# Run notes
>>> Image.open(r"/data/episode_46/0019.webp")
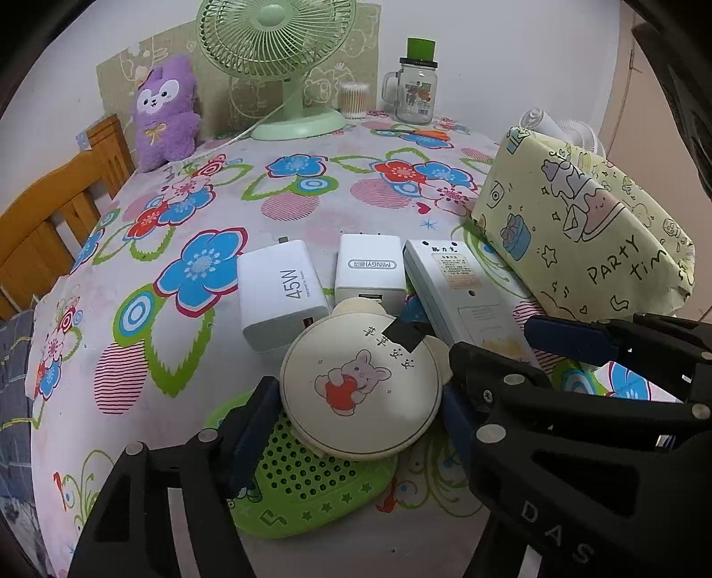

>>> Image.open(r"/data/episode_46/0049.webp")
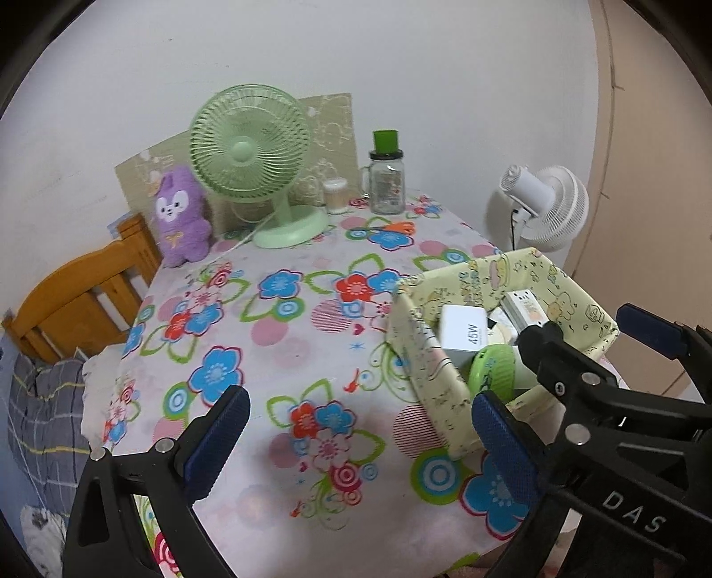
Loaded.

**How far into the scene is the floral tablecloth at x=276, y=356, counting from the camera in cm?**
32.7 cm

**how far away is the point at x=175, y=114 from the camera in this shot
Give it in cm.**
38.5 cm

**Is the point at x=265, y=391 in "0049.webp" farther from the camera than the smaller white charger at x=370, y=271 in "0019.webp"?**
yes

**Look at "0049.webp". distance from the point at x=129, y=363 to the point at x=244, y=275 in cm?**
26.7 cm

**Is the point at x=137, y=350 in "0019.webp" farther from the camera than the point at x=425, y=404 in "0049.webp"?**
no

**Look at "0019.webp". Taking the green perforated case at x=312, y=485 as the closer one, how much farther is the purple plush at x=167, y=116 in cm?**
18.6 cm

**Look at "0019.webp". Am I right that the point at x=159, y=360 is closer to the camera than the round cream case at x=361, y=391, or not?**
no

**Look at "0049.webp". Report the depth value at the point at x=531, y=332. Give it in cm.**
10.0 cm

